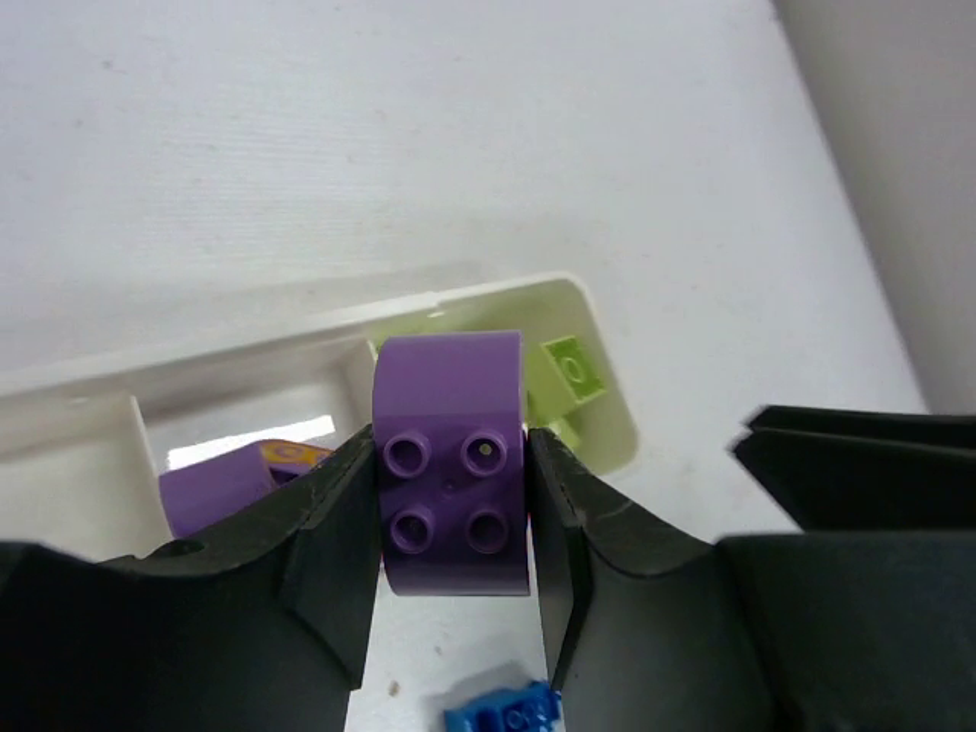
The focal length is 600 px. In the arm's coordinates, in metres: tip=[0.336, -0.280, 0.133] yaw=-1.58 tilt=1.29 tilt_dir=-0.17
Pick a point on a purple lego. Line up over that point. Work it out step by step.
Purple lego: pixel (449, 438)
Going straight down, the gripper lands at: (468, 439)
Error right in the picture ≈ -0.014 m
Error up in the picture ≈ -0.005 m
Picture right, in the arm's axes = (cos(yaw), sin(yaw)) = (cos(-1.58), sin(-1.58)) = (-0.009, -1.000)
Picture up, in the arm's axes = (-sin(yaw), cos(yaw)) = (1.000, -0.009)
Move = error right × picture right + error up × picture up = -0.014 × (-0.009, -1.000) + (-0.005) × (1.000, -0.009) = (-0.005, 0.014) m
New position = tip + move = (0.336, -0.280) + (-0.005, 0.014) = (0.331, -0.266) m
Length of the move = √((-0.005)² + 0.014²) = 0.015 m
Lined up before the move (within 0.02 m)? 0.015 < 0.02, so yes
